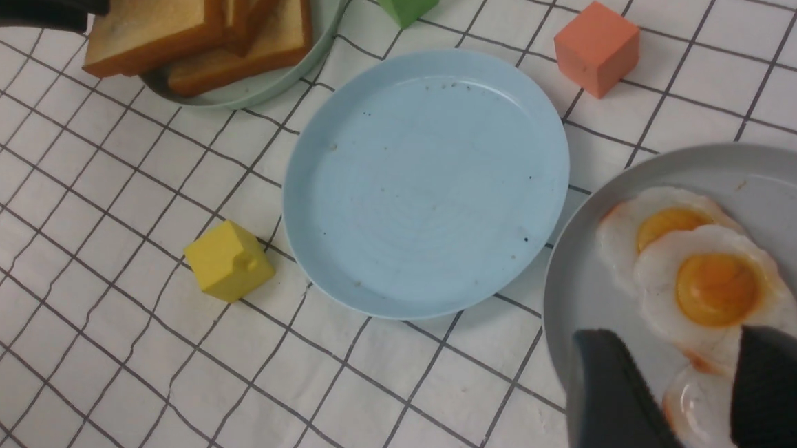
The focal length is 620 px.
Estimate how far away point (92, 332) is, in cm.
44.8
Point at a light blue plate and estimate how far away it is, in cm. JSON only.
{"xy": [427, 179], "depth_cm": 41.2}
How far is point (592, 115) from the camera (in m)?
0.396
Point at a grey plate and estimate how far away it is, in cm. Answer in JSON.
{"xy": [782, 191], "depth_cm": 34.0}
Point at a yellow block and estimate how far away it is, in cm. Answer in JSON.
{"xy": [228, 261], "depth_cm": 39.3}
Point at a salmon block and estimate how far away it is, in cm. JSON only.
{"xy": [598, 40], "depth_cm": 37.4}
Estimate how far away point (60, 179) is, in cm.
51.9
